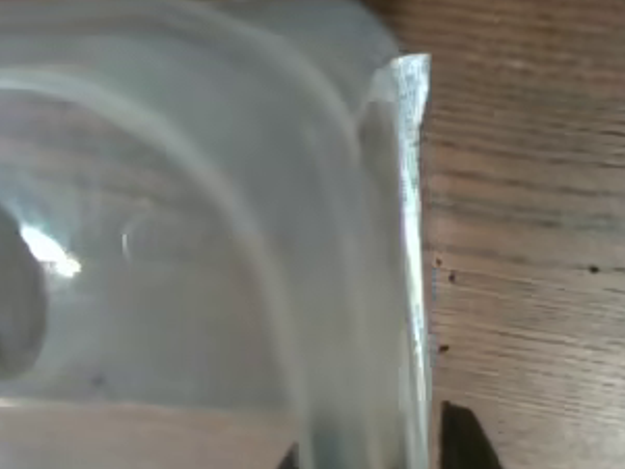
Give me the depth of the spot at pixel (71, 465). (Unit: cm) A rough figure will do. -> 22 centimeters.
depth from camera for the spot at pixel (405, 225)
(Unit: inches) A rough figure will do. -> 6 inches.
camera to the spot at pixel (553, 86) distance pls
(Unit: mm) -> 135 millimeters.
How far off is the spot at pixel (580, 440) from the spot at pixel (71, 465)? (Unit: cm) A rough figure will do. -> 15 centimeters.
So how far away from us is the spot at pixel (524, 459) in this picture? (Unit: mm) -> 179 millimeters.
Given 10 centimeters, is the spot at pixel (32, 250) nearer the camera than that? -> No.
